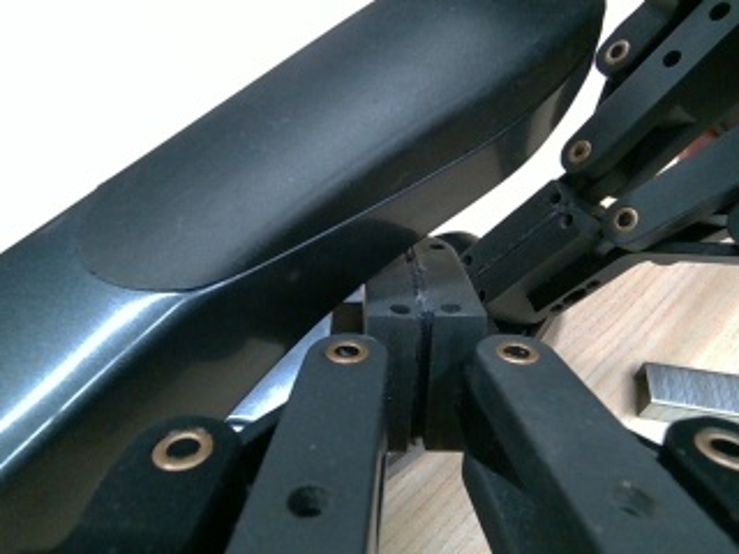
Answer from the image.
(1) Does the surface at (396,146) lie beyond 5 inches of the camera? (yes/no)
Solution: no
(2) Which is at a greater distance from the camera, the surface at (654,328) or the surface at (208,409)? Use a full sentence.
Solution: As for the surface at (654,328) and the surface at (208,409), the farther away is the surface at (654,328).
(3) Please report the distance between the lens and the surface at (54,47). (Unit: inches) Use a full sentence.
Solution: The distance from the camera to the surface at (54,47) is 11.6 inches.
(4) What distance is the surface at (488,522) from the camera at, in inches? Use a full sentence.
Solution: The depth of the surface at (488,522) is 2.7 inches.
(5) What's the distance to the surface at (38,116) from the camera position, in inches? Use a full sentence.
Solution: From the viewpoint of this photo, the surface at (38,116) is 9.8 inches away.
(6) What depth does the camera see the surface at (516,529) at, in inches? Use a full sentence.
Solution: The distance from the camera to the surface at (516,529) is 2.4 inches.
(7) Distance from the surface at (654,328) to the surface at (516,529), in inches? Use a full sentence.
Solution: The segment joining the surface at (516,529) and the surface at (654,328) has a length of 4.7 inches.
